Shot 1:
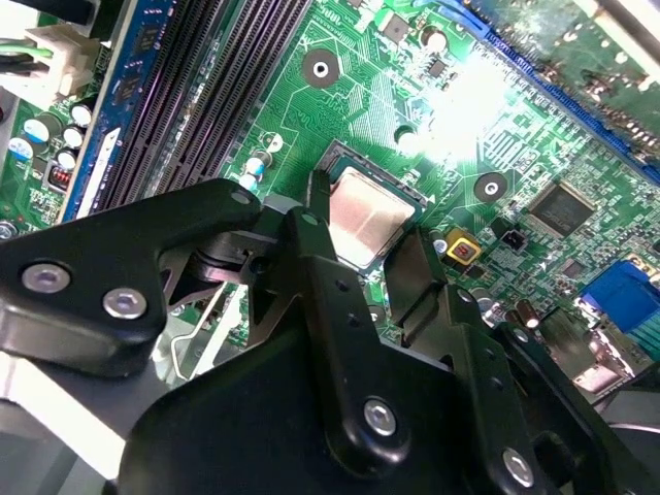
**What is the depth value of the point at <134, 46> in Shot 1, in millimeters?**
105 mm

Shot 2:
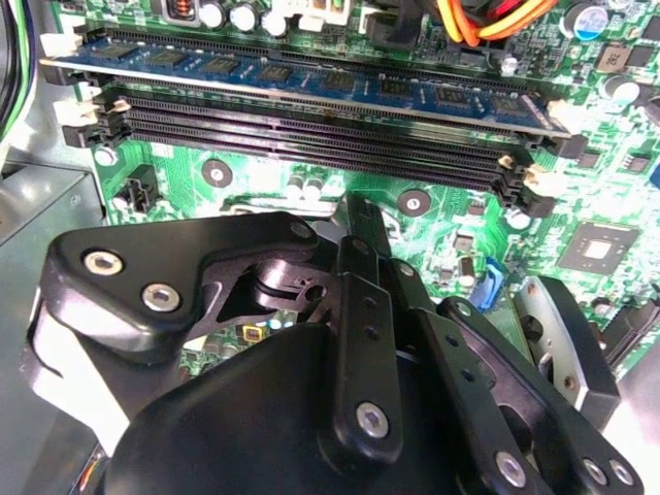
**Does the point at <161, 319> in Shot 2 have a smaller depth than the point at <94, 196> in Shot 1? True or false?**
true

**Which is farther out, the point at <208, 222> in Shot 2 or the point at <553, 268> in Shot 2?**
the point at <553, 268> in Shot 2

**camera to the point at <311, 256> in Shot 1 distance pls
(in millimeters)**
95 mm

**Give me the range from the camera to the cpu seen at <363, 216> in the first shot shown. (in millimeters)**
152 mm

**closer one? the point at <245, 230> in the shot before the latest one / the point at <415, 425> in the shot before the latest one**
the point at <415, 425> in the shot before the latest one

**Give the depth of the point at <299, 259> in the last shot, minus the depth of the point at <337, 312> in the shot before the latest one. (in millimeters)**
30 mm

